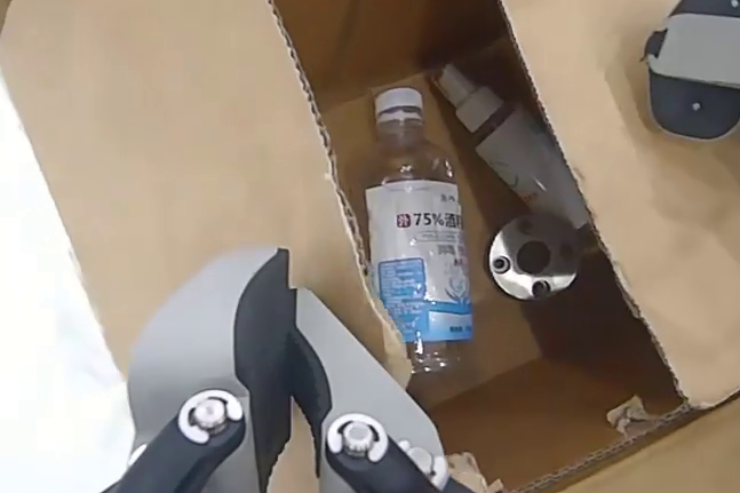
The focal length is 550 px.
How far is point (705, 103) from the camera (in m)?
0.197
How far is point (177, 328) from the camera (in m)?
0.105
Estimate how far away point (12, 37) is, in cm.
19.2
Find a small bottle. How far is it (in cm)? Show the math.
Position in the image: (415, 221)
Edge pixels: (398, 87), (430, 372)
Size in the image = sqrt((430 - 398)**2 + (372 - 87)**2) = 287 px
Actual size ~ 17.3 cm
Depth = focal length * actual size / size in the image = 550 * 17.3 / 287 = 33.2 cm
